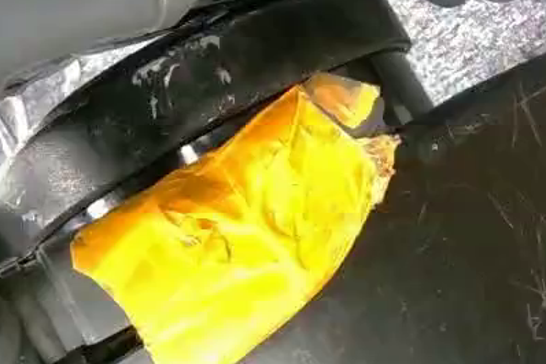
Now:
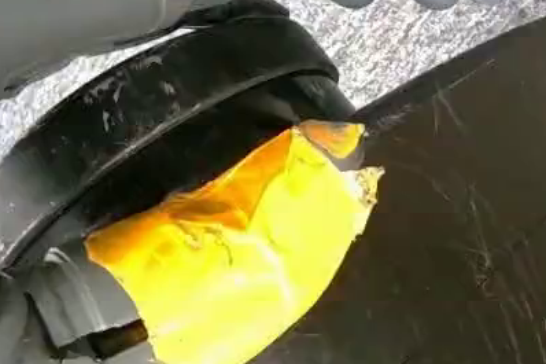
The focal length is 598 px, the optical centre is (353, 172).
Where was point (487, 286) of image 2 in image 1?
[539, 328]
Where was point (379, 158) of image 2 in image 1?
[445, 176]
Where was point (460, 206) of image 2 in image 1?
[524, 237]
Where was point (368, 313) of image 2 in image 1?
[409, 351]
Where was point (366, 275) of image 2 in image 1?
[413, 309]
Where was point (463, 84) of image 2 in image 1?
out of view
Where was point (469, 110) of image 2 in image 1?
out of view
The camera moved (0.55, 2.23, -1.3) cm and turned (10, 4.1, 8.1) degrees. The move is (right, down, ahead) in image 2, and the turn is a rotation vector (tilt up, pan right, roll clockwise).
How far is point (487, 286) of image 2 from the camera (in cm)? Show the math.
In image 1: (539, 328)
Lens distortion: small
Without the rotation = (539, 328) rotated by (-10, -4.1, -8.1) degrees = (531, 414)
Disparity in y = 414 - 286 = 128 px
Pixels from centre = 414 - 172 = 242 px
Depth = (focal length * move down - pixels from centre * move ahead) / disparity = (598 * 2.23 - 242 * (-1.3)) / 128 = (1333.54 - (-314.6)) / 128 = 1648.14 / 128 = 12.9 cm
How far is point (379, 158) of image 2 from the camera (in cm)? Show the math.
In image 1: (445, 176)
Lens distortion: small
Without the rotation = (445, 176) rotated by (-10, -4.1, -8.1) degrees = (410, 271)
Disparity in y = 271 - 158 = 113 px
Pixels from centre = 271 - 172 = 99 px
Depth = (focal length * move down - pixels from centre * move ahead) / disparity = (598 * 2.23 - 99 * (-1.3)) / 113 = (1333.54 - (-128.7)) / 113 = 1462.24 / 113 = 12.9 cm
